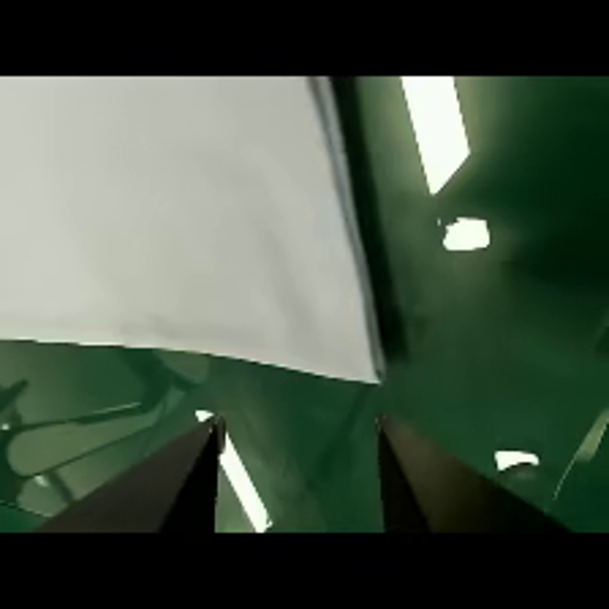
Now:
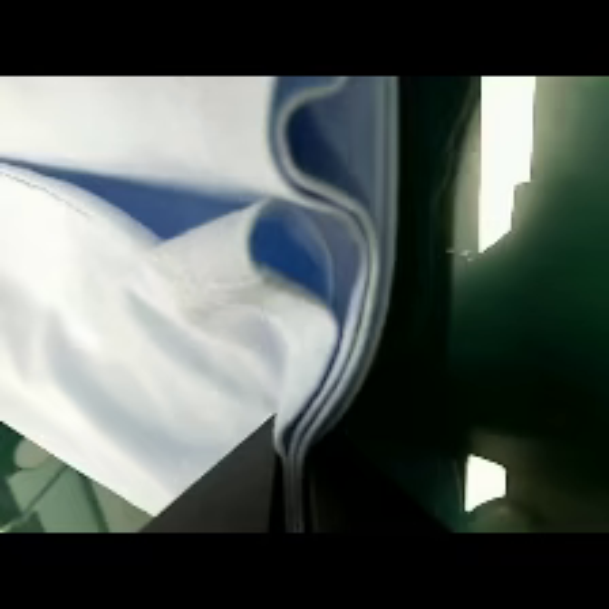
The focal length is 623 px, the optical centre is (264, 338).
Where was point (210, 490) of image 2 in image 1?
on the gripper
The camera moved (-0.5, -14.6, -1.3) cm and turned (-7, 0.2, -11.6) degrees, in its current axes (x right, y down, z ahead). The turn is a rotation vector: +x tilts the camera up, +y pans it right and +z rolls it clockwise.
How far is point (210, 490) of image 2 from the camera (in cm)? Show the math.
In image 1: it moves with the camera, so can't triangulate
Depth: about 12.0 cm
